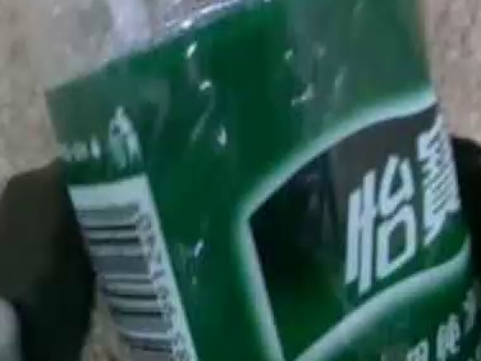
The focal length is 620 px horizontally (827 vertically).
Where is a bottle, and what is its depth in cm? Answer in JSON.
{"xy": [321, 218], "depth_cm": 8.4}
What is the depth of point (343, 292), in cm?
8.6
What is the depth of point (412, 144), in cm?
9.0
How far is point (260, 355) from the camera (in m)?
0.09
